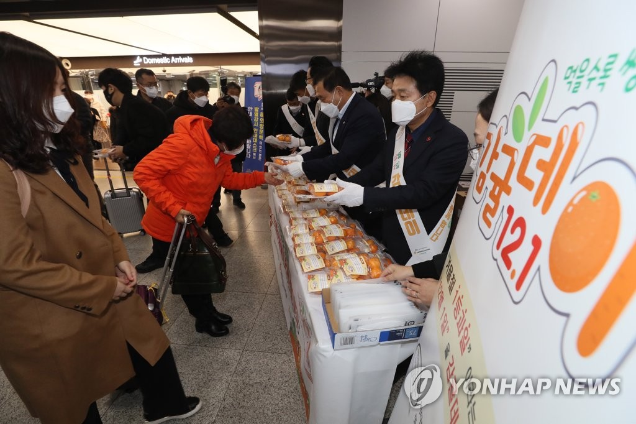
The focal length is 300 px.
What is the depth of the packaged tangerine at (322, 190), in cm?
165.2
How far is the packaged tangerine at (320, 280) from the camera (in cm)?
125.5
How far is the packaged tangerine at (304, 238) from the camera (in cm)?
157.6
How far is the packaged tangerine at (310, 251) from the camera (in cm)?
148.7
